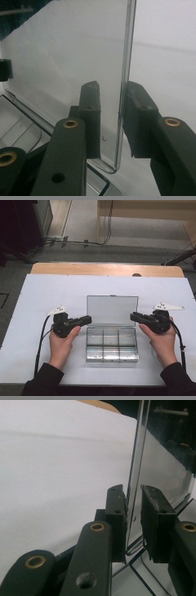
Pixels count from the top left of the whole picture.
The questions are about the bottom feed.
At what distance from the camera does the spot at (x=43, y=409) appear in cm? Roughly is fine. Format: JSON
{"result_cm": 29}
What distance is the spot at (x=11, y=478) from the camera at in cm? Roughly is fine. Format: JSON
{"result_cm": 16}
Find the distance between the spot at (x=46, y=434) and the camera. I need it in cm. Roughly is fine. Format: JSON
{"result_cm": 24}
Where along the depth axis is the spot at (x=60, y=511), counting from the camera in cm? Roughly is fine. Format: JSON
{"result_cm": 16}
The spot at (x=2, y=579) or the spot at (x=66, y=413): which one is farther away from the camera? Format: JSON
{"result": "spot at (x=66, y=413)"}
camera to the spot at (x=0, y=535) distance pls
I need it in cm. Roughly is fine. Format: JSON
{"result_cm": 12}
